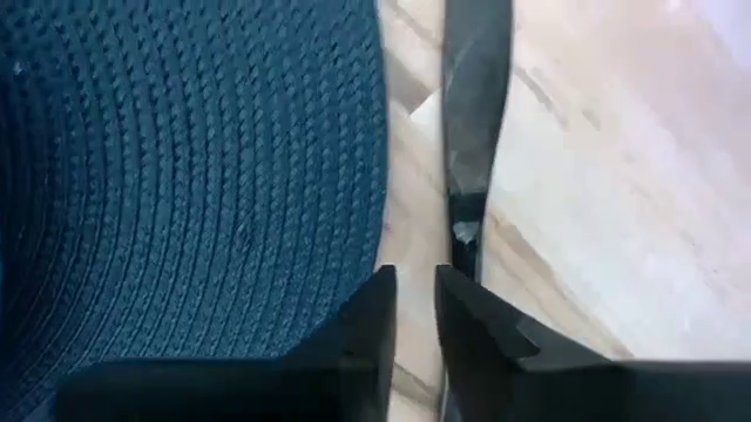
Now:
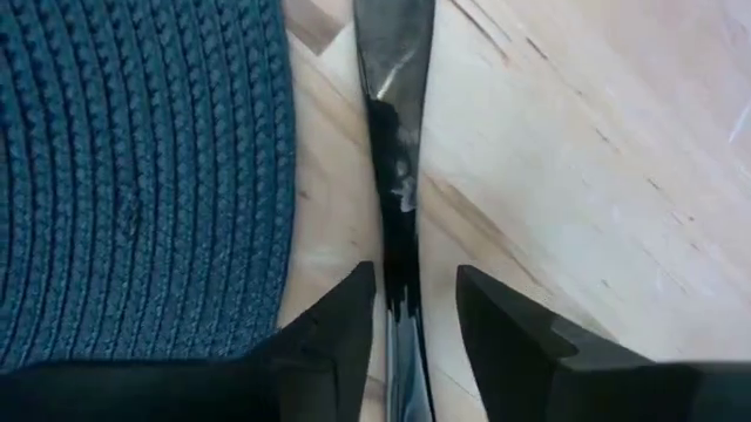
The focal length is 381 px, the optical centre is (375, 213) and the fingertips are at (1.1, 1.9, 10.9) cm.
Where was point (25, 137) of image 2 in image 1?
[172, 167]
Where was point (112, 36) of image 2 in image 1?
[249, 91]
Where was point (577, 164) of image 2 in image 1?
[621, 217]
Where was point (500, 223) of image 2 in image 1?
[553, 264]
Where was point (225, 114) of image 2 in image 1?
[331, 156]
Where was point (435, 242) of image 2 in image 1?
[496, 277]
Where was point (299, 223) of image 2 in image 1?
[382, 252]
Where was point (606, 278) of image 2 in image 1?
[642, 318]
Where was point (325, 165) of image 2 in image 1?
[408, 203]
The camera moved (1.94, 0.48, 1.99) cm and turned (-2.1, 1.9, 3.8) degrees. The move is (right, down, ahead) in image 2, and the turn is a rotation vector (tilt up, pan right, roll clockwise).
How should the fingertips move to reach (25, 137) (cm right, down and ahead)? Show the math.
In image 1: (172, 167)
Lens distortion: small
Without the rotation = (172, 167) rotated by (2.1, -1.9, -3.8) degrees = (151, 166)
Shift in x = 151 − 25 = 126 px
Pixels from centre = 151 − 375 = -224 px
Depth = (focal length × move right − pixels from centre × move ahead) / shift = (381 × 1.94 − (-224) × 1.99) / 126 = (739.14 − (-445.76)) / 126 = 1184.9 / 126 = 9.4 cm
Right of the camera = (x − centre x) × depth / focal length = (25 − 375) × 9.4 / 381 = -8.6 cm
Down from the camera = (y − centre y) × depth / focal length = (137 − 213) × 9.4 / 381 = -1.9 cm
From the fingertips = (right, down, depth) − fingertips = (-8.6, -1.9, 9.4) − (1.1, 1.9, 10.9) = (-9.7, -3.8, -1.5) cm
Would the fingertips close on that exact spot? no
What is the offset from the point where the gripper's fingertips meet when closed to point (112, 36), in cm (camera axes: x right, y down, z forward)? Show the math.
In image 1: (249, 91)
Lens distortion: small
Without the rotation = (249, 91) rotated by (2.1, -1.9, -3.8) degrees = (225, 83)
Shift in x = 225 − 112 = 113 px
Pixels from centre = 225 − 375 = -150 px
Depth = (focal length × move right − pixels from centre × move ahead) / shift = (381 × 1.94 − (-150) × 1.99) / 113 = (739.14 − (-298.5)) / 113 = 1037.64 / 113 = 9.2 cm
Right of the camera ≈ -6.5 cm
Down from the camera ≈ -4.3 cm
From the fingertips = (right, down, depth) − fingertips = (-6.5, -4.3, 9.2) − (1.1, 1.9, 10.9) = (-7.6, -6.2, -1.7) cm
Would the fingertips close on that exact spot? no
